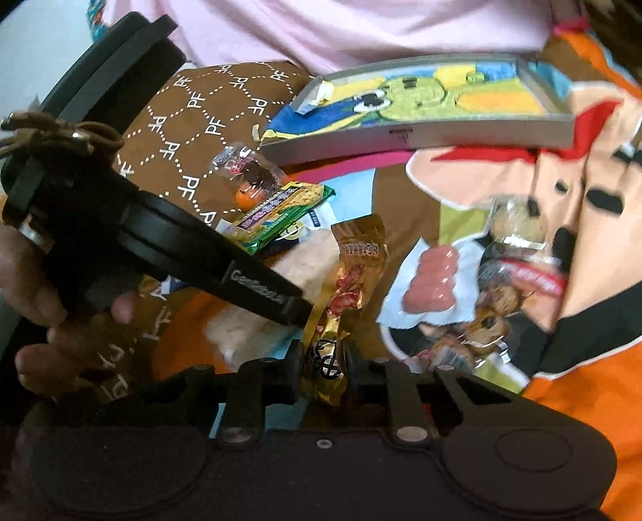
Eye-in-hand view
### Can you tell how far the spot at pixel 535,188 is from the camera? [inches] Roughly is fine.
It's 8 inches away.

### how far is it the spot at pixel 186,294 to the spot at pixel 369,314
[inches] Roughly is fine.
That's roughly 6 inches.

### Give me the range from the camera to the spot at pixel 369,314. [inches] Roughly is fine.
I'd say 8 inches.

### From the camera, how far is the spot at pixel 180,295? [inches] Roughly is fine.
It's about 10 inches away.

